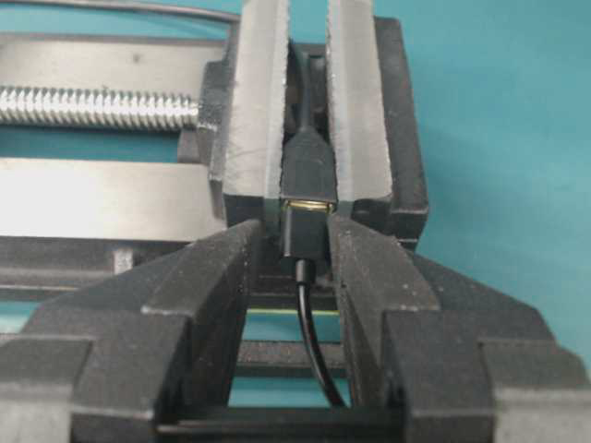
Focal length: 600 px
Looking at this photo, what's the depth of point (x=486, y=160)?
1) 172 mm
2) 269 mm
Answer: 2
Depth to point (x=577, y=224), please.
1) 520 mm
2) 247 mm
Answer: 2
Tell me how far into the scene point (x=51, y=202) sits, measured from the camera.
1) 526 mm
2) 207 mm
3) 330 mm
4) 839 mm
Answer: 2
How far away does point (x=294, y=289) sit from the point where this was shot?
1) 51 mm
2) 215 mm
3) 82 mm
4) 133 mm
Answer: 2
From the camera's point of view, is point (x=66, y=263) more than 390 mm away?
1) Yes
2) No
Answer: 2
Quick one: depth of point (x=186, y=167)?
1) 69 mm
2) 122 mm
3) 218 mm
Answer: 3
